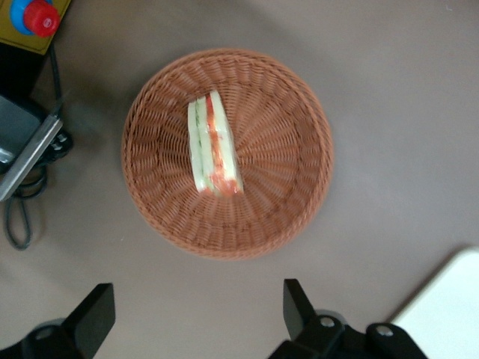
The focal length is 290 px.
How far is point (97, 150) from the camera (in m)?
0.45
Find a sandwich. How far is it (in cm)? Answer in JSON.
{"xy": [213, 143], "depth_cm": 36.0}
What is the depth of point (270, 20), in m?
0.41
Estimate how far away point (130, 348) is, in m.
0.52
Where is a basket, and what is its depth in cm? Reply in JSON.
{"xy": [299, 112], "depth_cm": 41.0}
